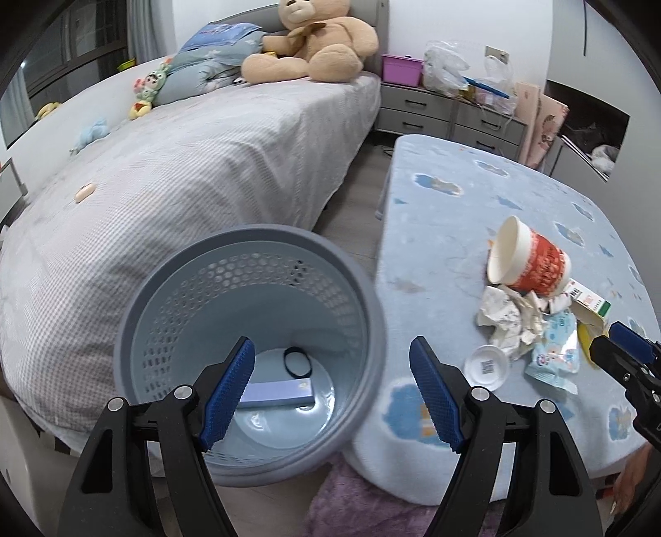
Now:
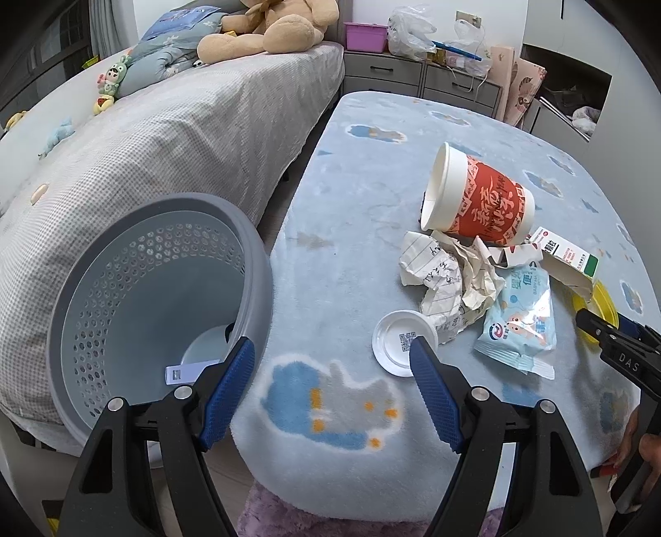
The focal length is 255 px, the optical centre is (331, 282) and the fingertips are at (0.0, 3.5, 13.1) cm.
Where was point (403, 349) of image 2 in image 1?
[483, 372]
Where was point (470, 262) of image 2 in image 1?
[526, 310]
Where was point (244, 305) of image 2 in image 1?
[364, 337]
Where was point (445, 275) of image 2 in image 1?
[513, 320]
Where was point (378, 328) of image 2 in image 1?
[469, 358]
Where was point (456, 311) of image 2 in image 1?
[517, 345]
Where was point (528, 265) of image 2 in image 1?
[563, 311]
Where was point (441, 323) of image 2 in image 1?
[508, 354]
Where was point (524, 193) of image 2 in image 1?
[564, 258]
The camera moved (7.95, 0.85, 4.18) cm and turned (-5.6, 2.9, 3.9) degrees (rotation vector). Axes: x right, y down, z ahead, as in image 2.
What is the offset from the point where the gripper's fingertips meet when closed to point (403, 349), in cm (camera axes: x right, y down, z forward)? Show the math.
Same point in image 1: (483, 372)
Lens distortion: too large to triangulate
Depth by eye ~ 15.5 cm
Right of the camera ~ 4.6 cm
Down from the camera ~ 4.3 cm
Offset = (right, down, depth) - fingertips = (4.6, 4.3, 15.5) - (0.0, 3.5, 13.1) = (4.6, 0.8, 2.4) cm
Between the fingers? no
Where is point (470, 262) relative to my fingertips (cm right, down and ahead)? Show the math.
Same point in image 1: (526, 310)
Lens distortion: too large to triangulate
Depth by eye ~ 15.4 cm
Right of the camera ~ 9.4 cm
Down from the camera ~ -1.3 cm
Offset = (right, down, depth) - fingertips = (9.4, -1.3, 15.4) - (0.0, 3.5, 13.1) = (9.4, -4.8, 2.3) cm
Between the fingers? no
